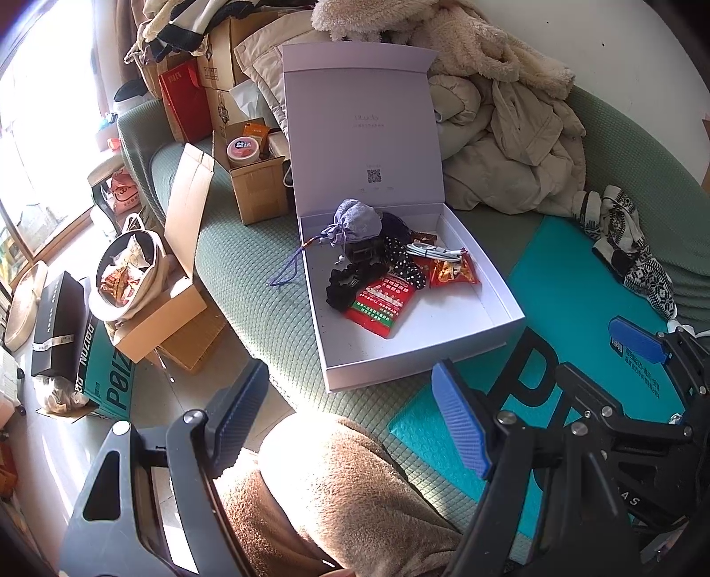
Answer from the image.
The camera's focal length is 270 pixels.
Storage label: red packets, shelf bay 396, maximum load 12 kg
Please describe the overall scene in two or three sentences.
A large pale box sits on a green quilted sofa, containing a drawstring pouch, dark fabric items and red packets. Piles of clothing, brown boxes and a teal bag surround it, while more boxes and a bin stand on the tiled floor to the left. Black gripper jaws with blue pads are visible in the foreground.
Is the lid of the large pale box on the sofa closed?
No, it is open.
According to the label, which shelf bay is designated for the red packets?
Shelf bay 396
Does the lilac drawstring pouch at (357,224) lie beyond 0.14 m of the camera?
yes
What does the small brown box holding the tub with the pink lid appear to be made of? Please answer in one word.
Cardboard
